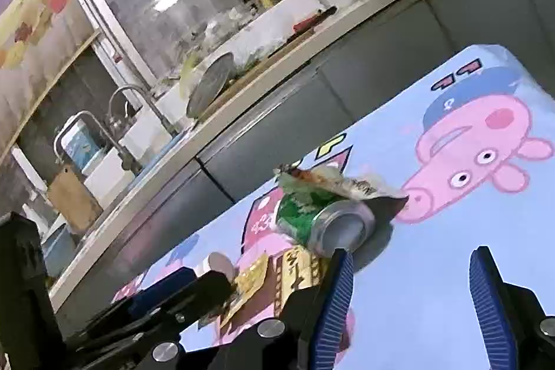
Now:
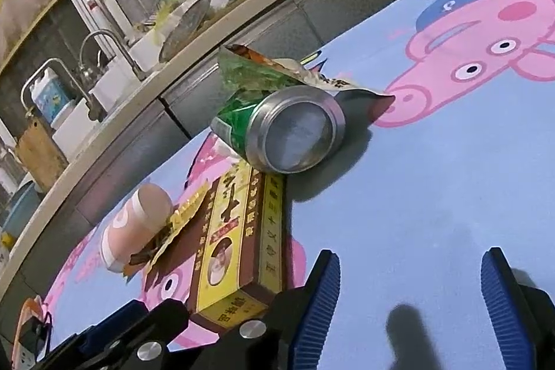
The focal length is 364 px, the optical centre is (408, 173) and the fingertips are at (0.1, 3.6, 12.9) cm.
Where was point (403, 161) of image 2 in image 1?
[416, 253]
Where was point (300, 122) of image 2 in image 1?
[345, 228]
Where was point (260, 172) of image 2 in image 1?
[317, 257]
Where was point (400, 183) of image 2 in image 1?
[413, 268]
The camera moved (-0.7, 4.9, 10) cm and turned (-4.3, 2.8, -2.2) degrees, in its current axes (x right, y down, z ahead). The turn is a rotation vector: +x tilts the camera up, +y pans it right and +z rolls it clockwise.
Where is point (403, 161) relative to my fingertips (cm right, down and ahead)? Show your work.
Match in image 1: (416, 253)
Lens distortion: small
Without the rotation = (416, 253) rotated by (4.3, -2.8, 2.2) degrees = (396, 225)
Shift in y = 225 - 161 = 64 px
Pixels from centre = 225 - 173 = 52 px
Depth = (focal length · move down - pixels from centre · move ahead) / shift = (364 · 4.9 - 52 · 10) / 64 = (1783.6 - 520) / 64 = 1263.6 / 64 = 19.7 cm
Right of the camera = (x - centre x) · depth / focal length = (403 - 408) · 19.7 / 364 = -0.3 cm
Down from the camera = (y - centre y) · depth / focal length = (161 - 173) · 19.7 / 364 = -0.6 cm
From the fingertips = (right, down, depth) - fingertips = (-0.3, -0.6, 19.7) - (0.1, 3.6, 12.9) = (-0.4, -4.2, 6.8) cm
Would closing now pinch that exact spot? no
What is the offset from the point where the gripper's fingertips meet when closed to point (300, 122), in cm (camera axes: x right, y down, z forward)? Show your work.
Match in image 1: (345, 228)
Lens distortion: small
Without the rotation = (345, 228) rotated by (4.3, -2.8, 2.2) degrees = (326, 198)
Shift in y = 198 - 122 = 76 px
Pixels from centre = 198 - 173 = 25 px
Depth = (focal length · move down - pixels from centre · move ahead) / shift = (364 · 4.9 - 25 · 10) / 76 = (1783.6 - 250) / 76 = 1533.6 / 76 = 20.2 cm
Right of the camera ≈ -6.2 cm
Down from the camera ≈ -3.0 cm
From the fingertips = (right, down, depth) - fingertips = (-6.2, -3.0, 20.2) - (0.1, 3.6, 12.9) = (-6.3, -6.6, 7.3) cm
Would closing now pinch that exact spot? no
